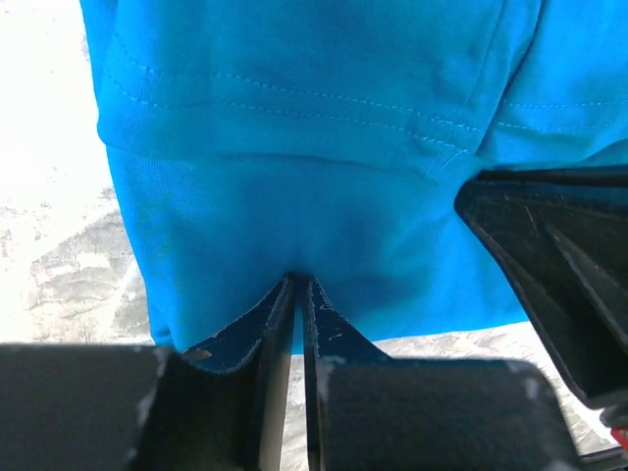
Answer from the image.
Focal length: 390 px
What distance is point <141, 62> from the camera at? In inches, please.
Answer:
3.4 in
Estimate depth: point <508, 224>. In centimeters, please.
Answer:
12.4 cm
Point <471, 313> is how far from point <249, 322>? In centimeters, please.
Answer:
12.3 cm
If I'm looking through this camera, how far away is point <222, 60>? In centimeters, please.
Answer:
9.2 cm
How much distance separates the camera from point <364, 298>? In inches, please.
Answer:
6.2 in
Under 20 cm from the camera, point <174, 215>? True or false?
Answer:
true
